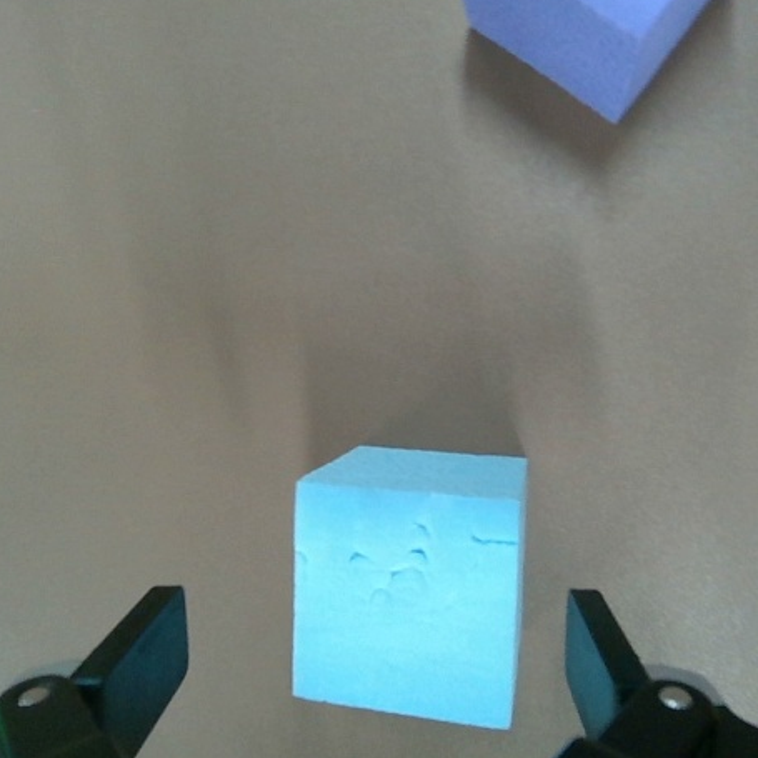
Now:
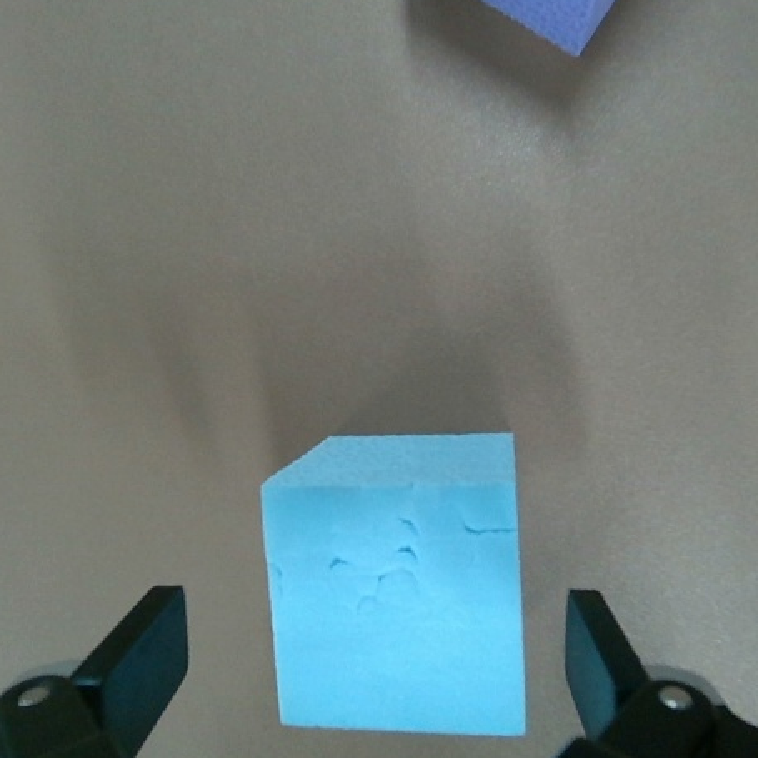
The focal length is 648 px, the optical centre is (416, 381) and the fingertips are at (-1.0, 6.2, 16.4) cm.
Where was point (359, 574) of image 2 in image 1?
[375, 568]
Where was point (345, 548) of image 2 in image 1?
[365, 545]
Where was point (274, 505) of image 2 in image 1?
[306, 501]
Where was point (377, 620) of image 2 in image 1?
[387, 611]
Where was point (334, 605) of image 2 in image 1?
[350, 594]
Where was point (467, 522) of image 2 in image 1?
[474, 532]
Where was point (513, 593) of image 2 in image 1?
[509, 600]
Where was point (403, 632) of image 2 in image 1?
[409, 624]
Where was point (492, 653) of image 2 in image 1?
[485, 652]
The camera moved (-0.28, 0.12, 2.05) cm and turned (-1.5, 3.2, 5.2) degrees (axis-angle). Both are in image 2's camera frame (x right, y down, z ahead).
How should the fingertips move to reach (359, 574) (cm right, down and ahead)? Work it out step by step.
Match in image 1: (375, 568)
Lens distortion: small
Corrected for the turn = (375, 568) rotated by (1.5, -3.2, -5.2) degrees = (355, 555)
Disparity in y = 555 - 574 = -19 px
Pixels from centre = 555 - 381 = 174 px
Depth = (focal length * move down - pixels from centre * move ahead) / disparity = (648 * 0.12 - 174 * 2.05) / (-19) = (77.76 - 356.7) / (-19) = -278.94 / (-19) = 14.7 cm
Right of the camera = (x - centre x) * depth / focal length = (359 - 416) * 14.7 / 648 = -1.3 cm
Down from the camera = (y - centre y) * depth / focal length = (574 - 381) * 14.7 / 648 = 4.4 cm
From the fingertips = (right, down, depth) - fingertips = (-1.3, 4.4, 14.7) - (-1.0, 6.2, 16.4) = (-0.3, -1.8, -1.7) cm
Between the fingers? no
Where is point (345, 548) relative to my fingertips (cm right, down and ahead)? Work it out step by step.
Match in image 1: (365, 545)
Lens distortion: small
Corrected for the turn = (365, 545) rotated by (1.5, -3.2, -5.2) degrees = (343, 533)
Disparity in y = 533 - 548 = -15 px
Pixels from centre = 533 - 381 = 152 px
Depth = (focal length * move down - pixels from centre * move ahead) / disparity = (648 * 0.12 - 152 * 2.05) / (-15) = (77.76 - 311.6) / (-15) = -233.84 / (-15) = 15.6 cm
Right of the camera = (x - centre x) * depth / focal length = (345 - 416) * 15.6 / 648 = -1.7 cm
Down from the camera = (y - centre y) * depth / focal length = (548 - 381) * 15.6 / 648 = 4.0 cm
From the fingertips = (right, down, depth) - fingertips = (-1.7, 4.0, 15.6) - (-1.0, 6.2, 16.4) = (-0.7, -2.2, -0.8) cm
Between the fingers? no
